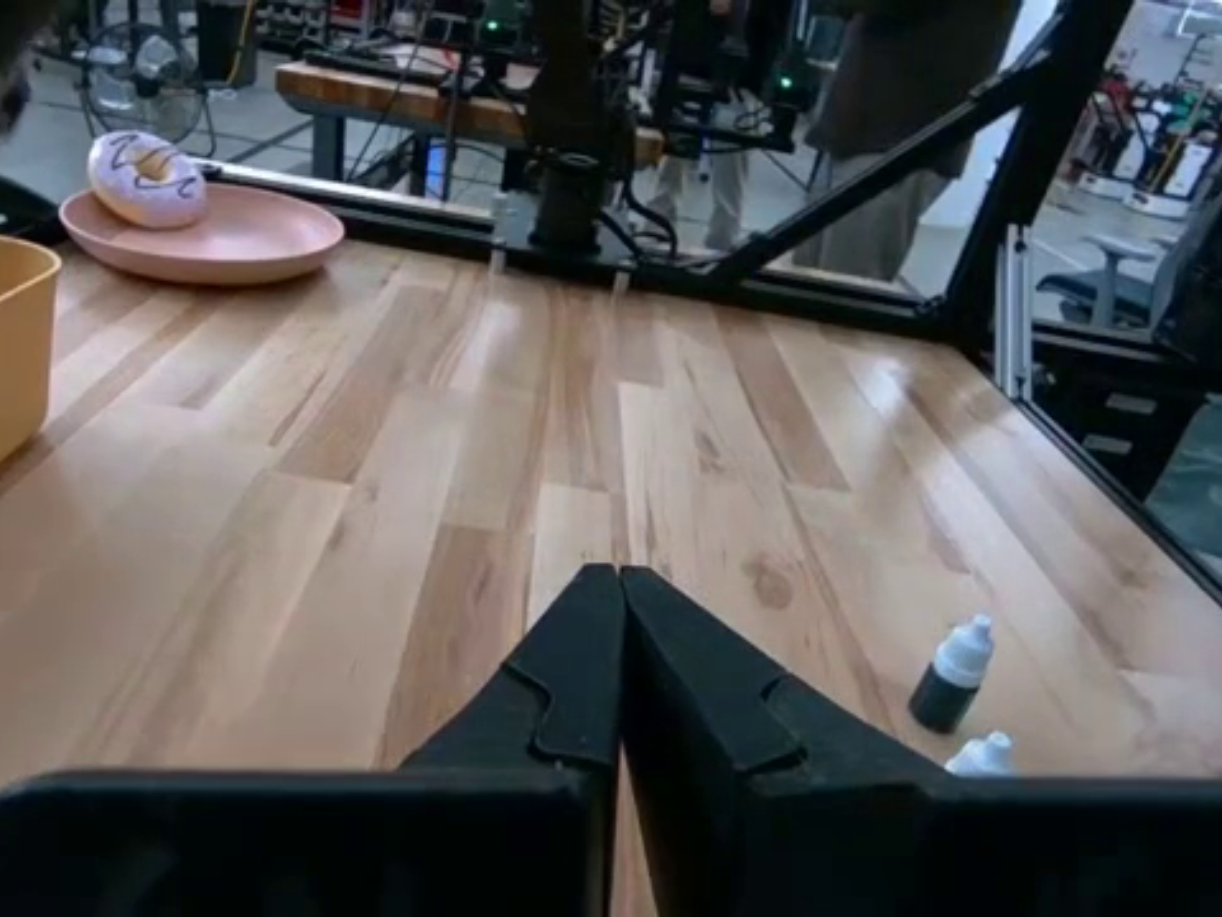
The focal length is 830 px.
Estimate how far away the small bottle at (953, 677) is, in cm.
31.7
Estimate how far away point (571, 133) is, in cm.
64.6
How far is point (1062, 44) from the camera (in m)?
0.64
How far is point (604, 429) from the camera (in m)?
0.48
